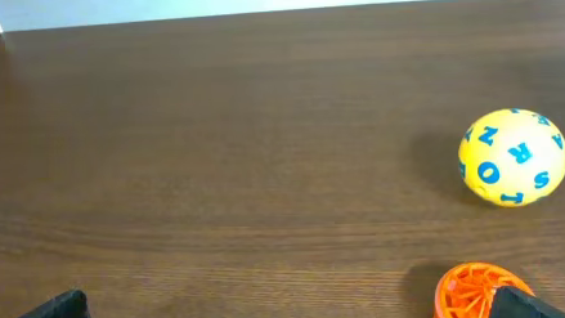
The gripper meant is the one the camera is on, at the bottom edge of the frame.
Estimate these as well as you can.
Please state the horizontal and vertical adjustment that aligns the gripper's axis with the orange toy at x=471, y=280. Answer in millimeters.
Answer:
96 mm to the right; 85 mm down
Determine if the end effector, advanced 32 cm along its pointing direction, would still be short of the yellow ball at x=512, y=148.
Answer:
No
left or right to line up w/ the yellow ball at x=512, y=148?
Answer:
Right
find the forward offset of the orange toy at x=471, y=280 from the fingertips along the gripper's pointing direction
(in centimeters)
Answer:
10.6 cm
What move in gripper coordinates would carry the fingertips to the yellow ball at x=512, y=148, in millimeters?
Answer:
133 mm to the right; 31 mm down; 161 mm forward
